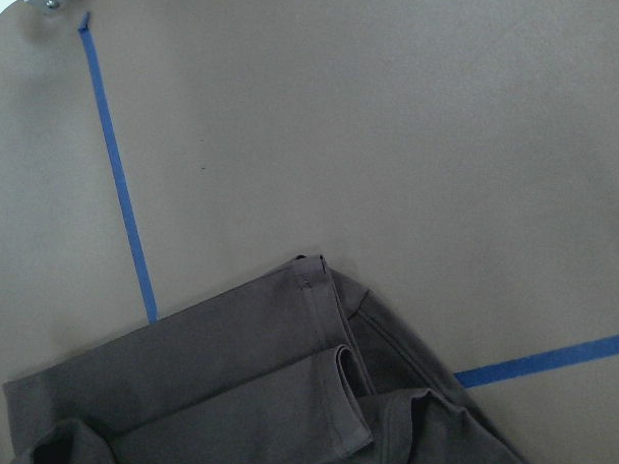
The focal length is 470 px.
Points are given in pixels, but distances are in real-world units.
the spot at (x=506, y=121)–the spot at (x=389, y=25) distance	9.9 cm.
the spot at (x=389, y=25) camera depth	30.6 cm.
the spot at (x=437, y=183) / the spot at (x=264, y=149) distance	12.2 cm.
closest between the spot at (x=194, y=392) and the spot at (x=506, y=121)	The spot at (x=506, y=121).
